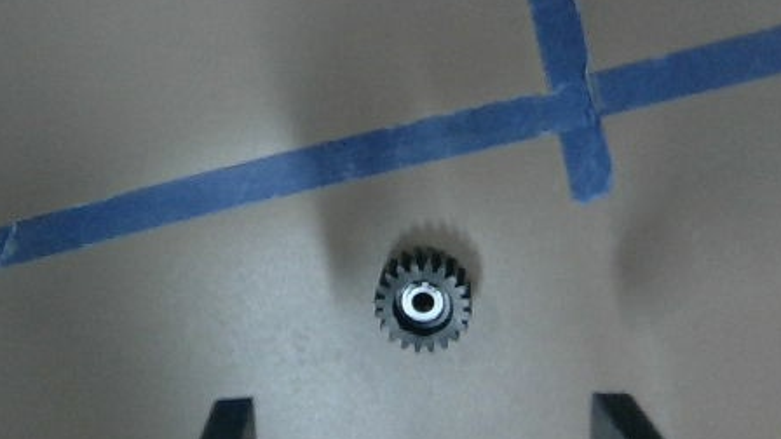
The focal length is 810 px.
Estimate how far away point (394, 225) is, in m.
0.188
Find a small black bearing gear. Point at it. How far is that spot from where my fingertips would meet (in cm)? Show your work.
Where the fingertips would meet: at (420, 434), depth ~ 16.0 cm
Small black bearing gear: at (424, 309), depth ~ 18.8 cm
Forward = object depth - fingertip depth = 18.8 - 16.0 = 2.8 cm
Right of the fingertips ~ 0.3 cm
Down from the fingertips ~ -1.9 cm
Distance = sqrt(forward**2 + right**2 + down**2) = sqrt(2.8**2 + 0.3**2 + (-1.9)**2) = 3.4 cm
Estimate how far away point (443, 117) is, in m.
0.183
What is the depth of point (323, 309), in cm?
19.4
